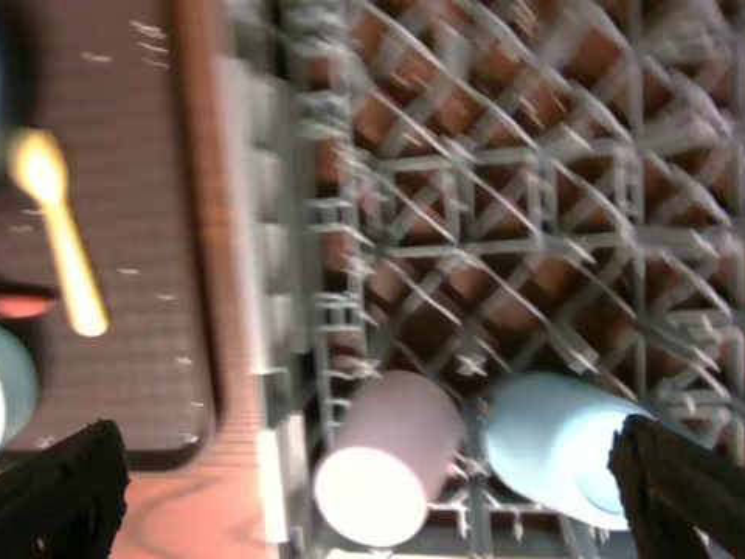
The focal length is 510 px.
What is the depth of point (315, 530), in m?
0.311
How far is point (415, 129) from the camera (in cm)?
31.8
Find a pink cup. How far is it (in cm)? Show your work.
Pixel: (384, 466)
Endpoints: (338, 434), (441, 485)
Apparent size = √((441 - 338)² + (485 - 434)²) = 115 px
True size ≈ 6.0 cm
Distance from the camera = focal length · true size / apparent size = 510 · 6.0 / 115 = 26.6 cm
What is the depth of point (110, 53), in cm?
35.6
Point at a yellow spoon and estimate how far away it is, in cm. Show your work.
Pixel: (39, 171)
Endpoints: (27, 130), (83, 335)
Apparent size = √((83 - 27)² + (335 - 130)²) = 213 px
True size ≈ 15.8 cm
Distance from the camera = focal length · true size / apparent size = 510 · 15.8 / 213 = 37.8 cm
